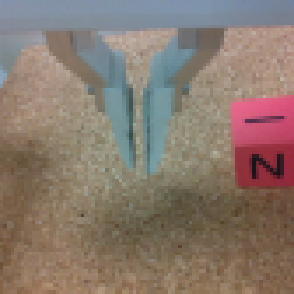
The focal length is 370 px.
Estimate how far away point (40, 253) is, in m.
0.211
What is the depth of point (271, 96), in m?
0.254
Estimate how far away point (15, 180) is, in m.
0.255
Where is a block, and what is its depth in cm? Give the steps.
Location: (264, 145)
Edges: (262, 99), (262, 183)
Span in pixels = 183 − 99 = 84 px
Physical span ≈ 4.6 cm
Depth = focal length × physical span ÷ span in pixels = 370 × 4.6 ÷ 84 = 20.3 cm
